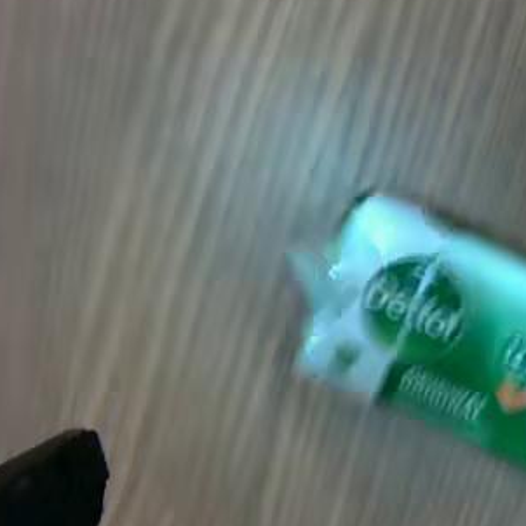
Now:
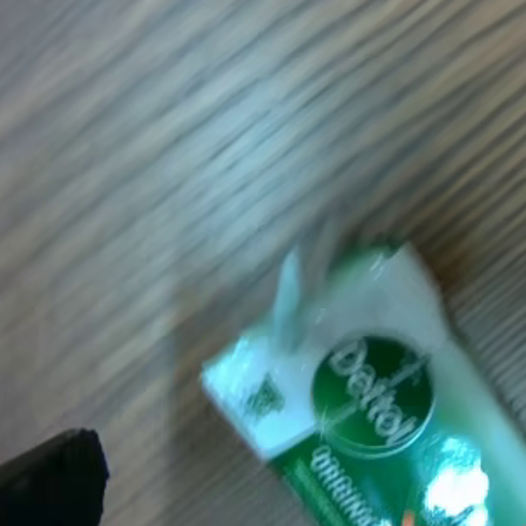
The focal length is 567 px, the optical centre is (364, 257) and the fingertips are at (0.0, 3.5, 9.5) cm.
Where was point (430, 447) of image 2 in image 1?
[483, 323]
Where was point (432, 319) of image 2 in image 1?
[423, 228]
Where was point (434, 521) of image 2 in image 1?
[525, 376]
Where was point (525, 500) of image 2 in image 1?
out of view
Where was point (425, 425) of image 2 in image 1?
[464, 309]
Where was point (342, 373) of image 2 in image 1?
[378, 309]
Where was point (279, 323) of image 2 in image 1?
[319, 300]
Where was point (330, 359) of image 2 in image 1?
[364, 304]
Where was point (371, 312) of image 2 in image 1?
[374, 252]
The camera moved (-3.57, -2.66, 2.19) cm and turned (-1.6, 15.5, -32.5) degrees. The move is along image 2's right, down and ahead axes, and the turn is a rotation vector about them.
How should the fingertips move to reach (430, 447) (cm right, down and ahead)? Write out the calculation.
Same point in image 1: (483, 323)
Lens distortion: small
With the camera's turn undone = (483, 323) rotated by (1.6, -15.5, 32.5) degrees = (287, 318)
Disparity in x = 287 - 430 = -143 px
Pixels from centre = 287 - 364 = -77 px
Depth = (focal length * move right - pixels from centre * move ahead) / disparity = (567 * (-3.57) - (-77) * 2.19) / (-143) = (-2024.19 - (-168.63)) / (-143) = -1855.56 / (-143) = 13.0 cm
Right of the camera = (x - centre x) * depth / focal length = (430 - 364) * 13.0 / 567 = 1.5 cm
Down from the camera = (y - centre y) * depth / focal length = (447 - 257) * 13.0 / 567 = 4.4 cm
Offset = (right, down, depth) - fingertips = (1.5, 4.4, 13.0) - (0.0, 3.5, 9.5) = (1.5, 0.9, 3.5) cm
Would closing now pinch that exact spot? no
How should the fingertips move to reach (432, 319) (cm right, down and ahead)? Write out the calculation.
Same point in image 1: (423, 228)
Lens distortion: small
With the camera's turn undone = (423, 228) rotated by (1.6, -15.5, 32.5) degrees = (288, 206)
Disparity in x = 288 - 432 = -144 px
Pixels from centre = 288 - 364 = -76 px
Depth = (focal length * move right - pixels from centre * move ahead) / disparity = (567 * (-3.57) - (-76) * 2.19) / (-144) = (-2024.19 - (-166.44)) / (-144) = -1857.75 / (-144) = 12.9 cm
Right of the camera = (x - centre x) * depth / focal length = (432 - 364) * 12.9 / 567 = 1.5 cm
Down from the camera = (y - centre y) * depth / focal length = (319 - 257) * 12.9 / 567 = 1.4 cm
Offset = (right, down, depth) - fingertips = (1.5, 1.4, 12.9) - (0.0, 3.5, 9.5) = (1.5, -2.1, 3.4) cm
Would closing now pinch that exact spot? no
